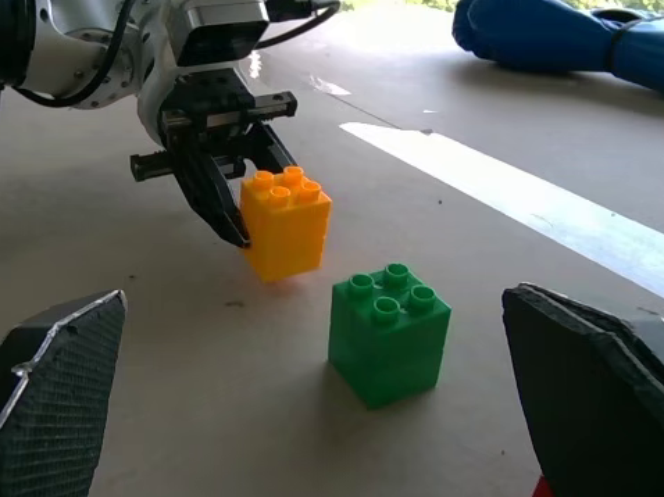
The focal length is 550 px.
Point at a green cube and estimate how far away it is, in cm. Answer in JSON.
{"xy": [391, 321], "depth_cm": 18.6}
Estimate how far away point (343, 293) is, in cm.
20.0
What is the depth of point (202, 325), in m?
0.238
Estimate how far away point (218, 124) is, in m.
0.285
